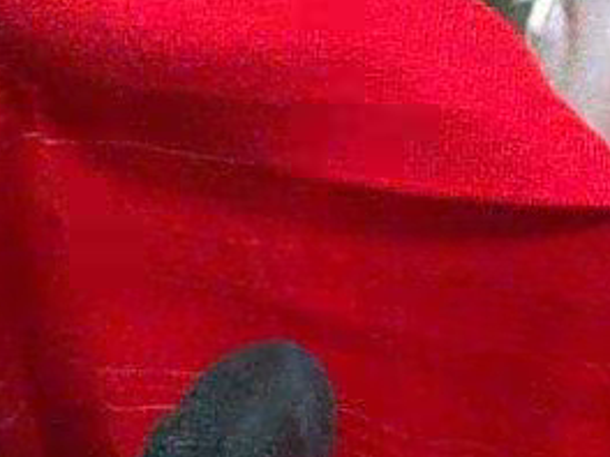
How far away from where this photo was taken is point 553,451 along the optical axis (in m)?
0.234

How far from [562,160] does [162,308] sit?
0.147 metres

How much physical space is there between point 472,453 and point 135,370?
0.409 feet

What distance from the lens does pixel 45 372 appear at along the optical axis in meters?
0.352

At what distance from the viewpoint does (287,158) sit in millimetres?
231

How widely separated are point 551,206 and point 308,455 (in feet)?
0.404

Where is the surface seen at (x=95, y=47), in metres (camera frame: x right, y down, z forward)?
(-0.048, -0.042, 0.234)

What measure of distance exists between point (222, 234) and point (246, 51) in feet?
0.211

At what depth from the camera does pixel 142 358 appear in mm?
317

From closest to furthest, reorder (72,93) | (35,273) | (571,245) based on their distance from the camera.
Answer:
(571,245) < (72,93) < (35,273)

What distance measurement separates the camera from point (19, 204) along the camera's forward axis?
0.996 feet

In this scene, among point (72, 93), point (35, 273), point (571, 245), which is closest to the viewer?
point (571, 245)

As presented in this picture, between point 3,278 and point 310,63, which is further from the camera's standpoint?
point 3,278

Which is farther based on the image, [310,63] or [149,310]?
[149,310]

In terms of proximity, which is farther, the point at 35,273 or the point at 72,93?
the point at 35,273

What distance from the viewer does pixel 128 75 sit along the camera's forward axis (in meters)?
0.236

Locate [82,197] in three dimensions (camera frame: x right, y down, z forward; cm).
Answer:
(-6.4, -0.8, 29.0)

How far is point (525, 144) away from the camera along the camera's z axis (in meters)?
0.200

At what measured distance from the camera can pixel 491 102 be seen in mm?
203

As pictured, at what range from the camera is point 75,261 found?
307 mm

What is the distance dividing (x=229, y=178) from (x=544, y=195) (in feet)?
0.281

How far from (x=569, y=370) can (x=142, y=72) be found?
4.85 inches

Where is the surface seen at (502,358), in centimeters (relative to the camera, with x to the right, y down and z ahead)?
(4.9, 3.3, 22.9)
